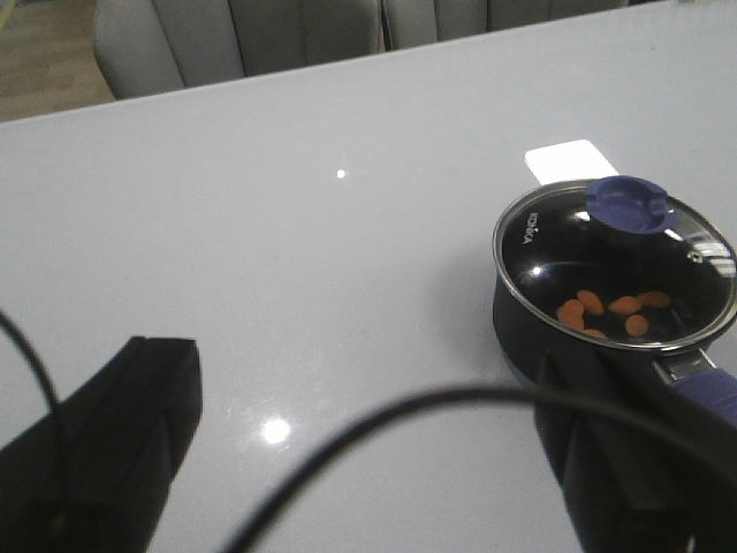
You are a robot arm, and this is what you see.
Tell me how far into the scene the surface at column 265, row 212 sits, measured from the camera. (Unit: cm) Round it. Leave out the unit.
62
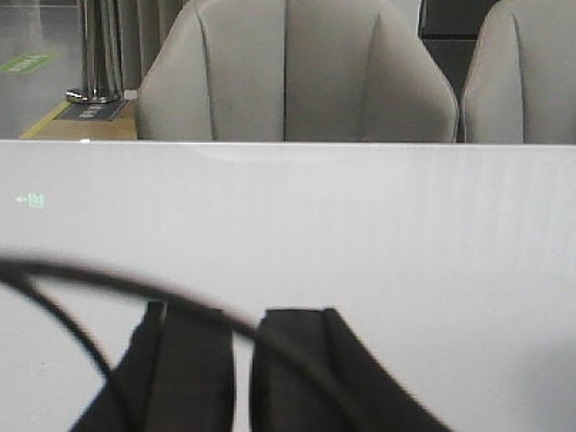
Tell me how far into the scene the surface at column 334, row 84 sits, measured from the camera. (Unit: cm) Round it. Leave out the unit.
110
